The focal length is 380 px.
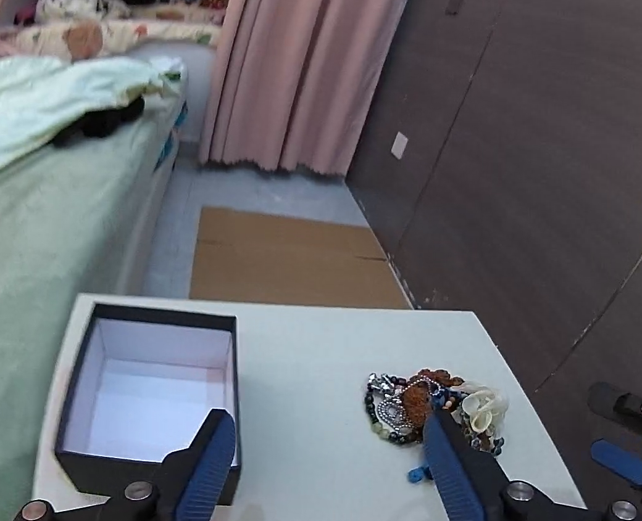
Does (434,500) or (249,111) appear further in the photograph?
(249,111)

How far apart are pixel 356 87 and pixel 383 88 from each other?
0.435ft

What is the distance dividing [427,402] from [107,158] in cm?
61.8

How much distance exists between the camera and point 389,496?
23.1 centimetres

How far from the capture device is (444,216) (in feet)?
3.62

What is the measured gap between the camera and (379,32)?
4.696 feet

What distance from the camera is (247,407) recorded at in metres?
0.27

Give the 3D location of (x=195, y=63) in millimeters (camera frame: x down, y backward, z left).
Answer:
(-868, -1420, 531)

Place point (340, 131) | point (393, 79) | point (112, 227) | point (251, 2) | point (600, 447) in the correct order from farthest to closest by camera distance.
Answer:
point (340, 131) → point (393, 79) → point (251, 2) → point (112, 227) → point (600, 447)

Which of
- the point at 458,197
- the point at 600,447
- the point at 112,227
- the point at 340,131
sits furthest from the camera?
the point at 340,131

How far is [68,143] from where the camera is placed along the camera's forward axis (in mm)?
578

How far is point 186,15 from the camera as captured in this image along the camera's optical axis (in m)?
1.86

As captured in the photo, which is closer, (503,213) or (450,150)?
(503,213)

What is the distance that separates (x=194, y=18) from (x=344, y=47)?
1093 mm

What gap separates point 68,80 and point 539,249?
3.539 feet

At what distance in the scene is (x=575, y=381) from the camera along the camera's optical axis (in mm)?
596

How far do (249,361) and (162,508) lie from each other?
24.5 cm

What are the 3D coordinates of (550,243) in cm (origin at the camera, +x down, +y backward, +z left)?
(-5.2, -71.9, -49.4)

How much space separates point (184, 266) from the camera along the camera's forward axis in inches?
42.70

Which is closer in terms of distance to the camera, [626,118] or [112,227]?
[112,227]

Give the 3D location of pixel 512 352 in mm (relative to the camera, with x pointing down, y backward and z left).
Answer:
(202, -781, -443)

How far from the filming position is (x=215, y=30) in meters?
1.39

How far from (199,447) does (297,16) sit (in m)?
1.60
